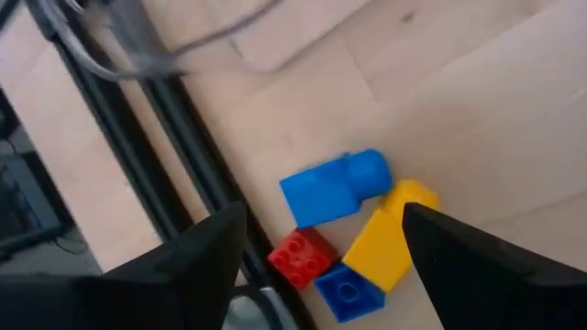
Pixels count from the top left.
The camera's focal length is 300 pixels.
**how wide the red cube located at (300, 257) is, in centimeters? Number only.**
3.6

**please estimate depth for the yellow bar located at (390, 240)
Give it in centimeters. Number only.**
16.1

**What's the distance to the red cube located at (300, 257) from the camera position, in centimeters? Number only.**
19.0

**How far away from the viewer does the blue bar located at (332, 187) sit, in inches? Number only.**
6.5

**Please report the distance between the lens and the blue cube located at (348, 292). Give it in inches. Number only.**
7.1

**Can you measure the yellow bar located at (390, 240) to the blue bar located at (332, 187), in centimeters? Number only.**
4.2

